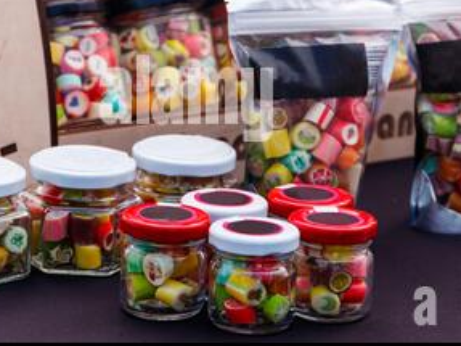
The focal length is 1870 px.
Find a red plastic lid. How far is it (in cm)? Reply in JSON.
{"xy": [164, 224], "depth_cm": 91.4}
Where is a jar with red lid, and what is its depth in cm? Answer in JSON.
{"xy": [334, 264], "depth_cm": 92.4}
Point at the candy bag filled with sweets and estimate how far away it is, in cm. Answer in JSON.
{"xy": [312, 73], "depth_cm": 104.7}
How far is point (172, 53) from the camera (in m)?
1.145
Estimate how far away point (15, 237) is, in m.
0.962
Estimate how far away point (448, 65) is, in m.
1.062
